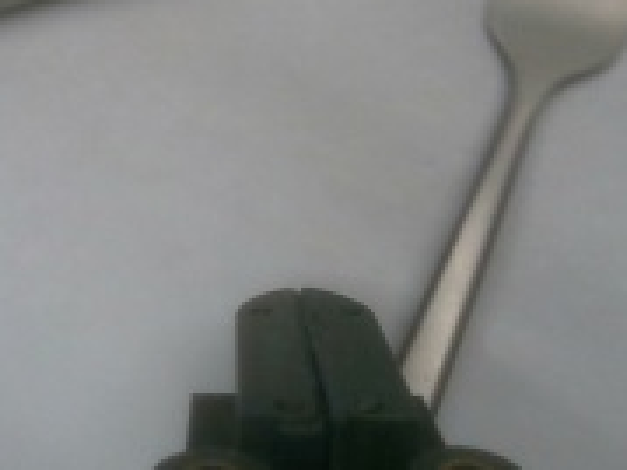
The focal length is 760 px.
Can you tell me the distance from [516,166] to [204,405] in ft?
0.222

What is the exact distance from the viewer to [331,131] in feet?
0.418

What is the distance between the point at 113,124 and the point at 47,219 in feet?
0.064

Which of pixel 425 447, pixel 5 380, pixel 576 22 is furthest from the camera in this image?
pixel 576 22

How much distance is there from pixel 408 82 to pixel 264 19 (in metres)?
0.027

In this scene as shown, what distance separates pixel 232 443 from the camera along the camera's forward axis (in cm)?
7.7

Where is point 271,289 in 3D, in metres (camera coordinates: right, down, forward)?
(-0.007, 0.009, 0.118)

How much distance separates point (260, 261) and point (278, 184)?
1.3 centimetres

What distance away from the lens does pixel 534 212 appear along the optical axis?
123 mm

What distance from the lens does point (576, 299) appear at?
118mm

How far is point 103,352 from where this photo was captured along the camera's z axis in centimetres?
11.4

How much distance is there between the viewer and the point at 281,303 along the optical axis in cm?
11.4

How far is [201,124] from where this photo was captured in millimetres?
127

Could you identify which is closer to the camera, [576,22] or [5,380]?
[5,380]

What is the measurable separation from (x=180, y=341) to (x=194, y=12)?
2.28 inches

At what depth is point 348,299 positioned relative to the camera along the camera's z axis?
4.73 inches

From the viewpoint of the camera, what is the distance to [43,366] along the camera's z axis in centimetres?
11.3

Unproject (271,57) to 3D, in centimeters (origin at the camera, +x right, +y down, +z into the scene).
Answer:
(-0.8, -3.0, 13.2)

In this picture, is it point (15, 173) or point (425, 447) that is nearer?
point (425, 447)

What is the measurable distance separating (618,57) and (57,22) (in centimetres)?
9.5

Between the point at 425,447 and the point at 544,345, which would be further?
the point at 544,345

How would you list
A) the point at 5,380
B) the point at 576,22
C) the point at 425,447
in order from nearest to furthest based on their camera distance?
the point at 425,447
the point at 5,380
the point at 576,22

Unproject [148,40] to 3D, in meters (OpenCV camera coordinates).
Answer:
(-0.029, -0.033, 0.132)
